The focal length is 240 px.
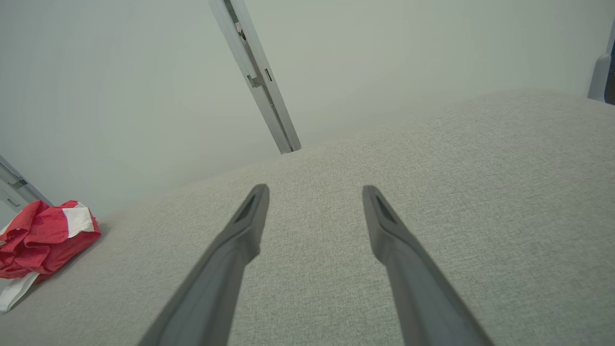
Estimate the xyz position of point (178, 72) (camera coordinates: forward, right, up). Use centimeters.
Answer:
(66.8, -36.7, 28.5)

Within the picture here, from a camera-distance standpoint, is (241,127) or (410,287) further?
(241,127)

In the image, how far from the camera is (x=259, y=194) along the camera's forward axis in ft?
0.325

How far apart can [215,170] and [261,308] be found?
695 mm

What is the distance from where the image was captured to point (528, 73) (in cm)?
66.4

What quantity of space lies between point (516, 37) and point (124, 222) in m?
1.064

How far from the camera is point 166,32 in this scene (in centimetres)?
61.4

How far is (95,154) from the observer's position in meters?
0.801

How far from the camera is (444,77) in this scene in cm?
67.5

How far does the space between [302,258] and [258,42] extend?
601 mm

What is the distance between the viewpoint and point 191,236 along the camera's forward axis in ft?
1.110

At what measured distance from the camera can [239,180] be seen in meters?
0.438

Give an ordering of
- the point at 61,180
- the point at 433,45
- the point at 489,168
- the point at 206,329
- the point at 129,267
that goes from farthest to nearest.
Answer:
the point at 61,180
the point at 433,45
the point at 129,267
the point at 489,168
the point at 206,329

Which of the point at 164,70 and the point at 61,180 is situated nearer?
the point at 164,70

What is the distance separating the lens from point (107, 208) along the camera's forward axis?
0.925 m

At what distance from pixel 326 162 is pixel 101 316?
358mm

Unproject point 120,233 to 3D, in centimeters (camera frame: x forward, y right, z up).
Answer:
(43.2, -34.6, -11.4)

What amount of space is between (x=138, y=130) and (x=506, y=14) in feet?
3.664

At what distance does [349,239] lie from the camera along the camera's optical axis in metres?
0.240

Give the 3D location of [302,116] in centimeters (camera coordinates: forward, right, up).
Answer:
(74.0, -1.3, 17.6)

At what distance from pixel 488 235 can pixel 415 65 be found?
1.976 ft

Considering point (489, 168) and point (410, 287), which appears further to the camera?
point (489, 168)

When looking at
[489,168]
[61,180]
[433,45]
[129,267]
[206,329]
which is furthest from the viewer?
[61,180]
